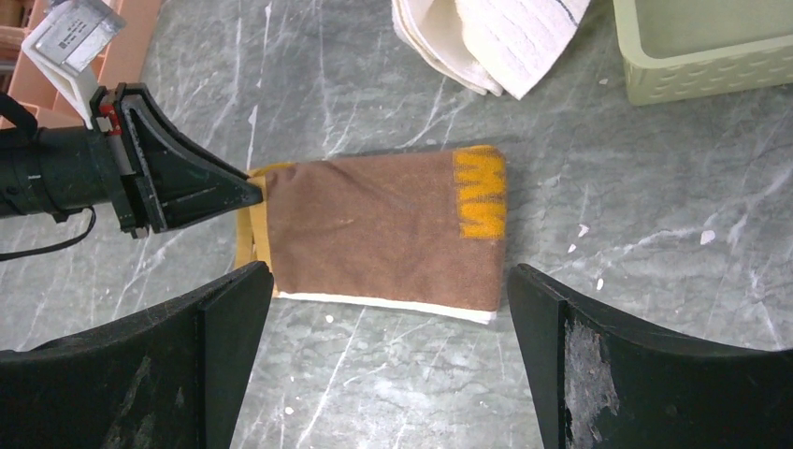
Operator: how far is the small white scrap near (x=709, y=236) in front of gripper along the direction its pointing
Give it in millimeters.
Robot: Approximately 88 mm.
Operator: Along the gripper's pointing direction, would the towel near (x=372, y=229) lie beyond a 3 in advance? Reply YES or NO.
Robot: YES
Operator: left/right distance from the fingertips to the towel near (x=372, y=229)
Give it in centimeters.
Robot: 2.1 cm left, approximately.
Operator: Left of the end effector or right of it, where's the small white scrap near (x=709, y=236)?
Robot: My answer: right.
